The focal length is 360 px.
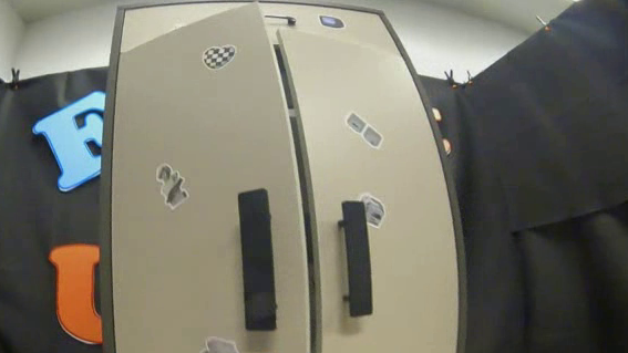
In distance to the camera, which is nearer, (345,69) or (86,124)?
(345,69)

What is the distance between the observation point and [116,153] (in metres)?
0.398

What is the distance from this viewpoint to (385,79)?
51.0 centimetres

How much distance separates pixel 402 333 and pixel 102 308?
366mm

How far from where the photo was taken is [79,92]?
34.27 inches

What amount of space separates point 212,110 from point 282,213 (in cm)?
16.2

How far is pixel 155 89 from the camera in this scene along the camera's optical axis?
42.2 cm

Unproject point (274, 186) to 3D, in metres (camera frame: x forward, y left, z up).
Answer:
(0.347, 0.039, -0.011)

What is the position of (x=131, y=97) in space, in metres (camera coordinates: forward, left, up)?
(0.425, 0.233, 0.132)

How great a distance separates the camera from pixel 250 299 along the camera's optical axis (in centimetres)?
30.2

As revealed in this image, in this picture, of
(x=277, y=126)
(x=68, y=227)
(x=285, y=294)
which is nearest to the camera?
(x=285, y=294)

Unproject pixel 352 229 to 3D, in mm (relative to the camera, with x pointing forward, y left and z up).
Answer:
(360, -41, -59)

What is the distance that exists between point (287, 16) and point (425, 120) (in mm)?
311

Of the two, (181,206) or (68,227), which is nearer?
(181,206)

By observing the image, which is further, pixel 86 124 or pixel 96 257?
pixel 86 124

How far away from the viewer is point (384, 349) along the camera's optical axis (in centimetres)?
36.1

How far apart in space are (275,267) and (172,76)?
0.304m

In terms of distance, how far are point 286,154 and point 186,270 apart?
0.171 m

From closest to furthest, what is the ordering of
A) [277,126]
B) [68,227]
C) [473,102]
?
[277,126], [68,227], [473,102]

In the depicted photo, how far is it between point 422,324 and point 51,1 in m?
2.069

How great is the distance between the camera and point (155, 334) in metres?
0.315

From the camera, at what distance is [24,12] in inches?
47.98

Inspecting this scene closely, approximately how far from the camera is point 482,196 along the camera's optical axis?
0.861 metres
